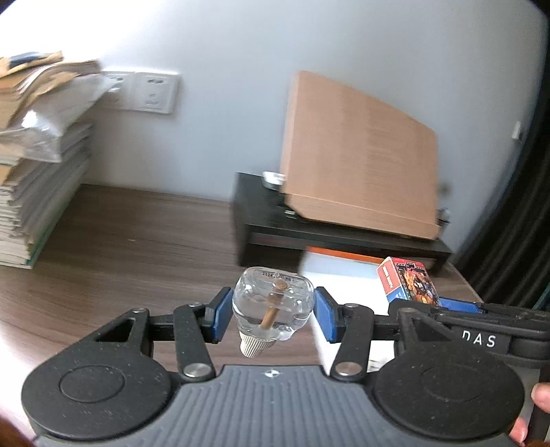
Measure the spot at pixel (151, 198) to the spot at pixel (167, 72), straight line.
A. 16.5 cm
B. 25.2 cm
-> B.
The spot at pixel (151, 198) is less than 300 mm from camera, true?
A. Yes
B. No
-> B.
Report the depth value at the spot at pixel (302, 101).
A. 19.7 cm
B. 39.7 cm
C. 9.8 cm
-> B.
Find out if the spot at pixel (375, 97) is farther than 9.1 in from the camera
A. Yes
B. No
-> A.
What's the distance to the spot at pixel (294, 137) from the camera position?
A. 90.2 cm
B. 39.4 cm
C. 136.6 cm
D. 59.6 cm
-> B.
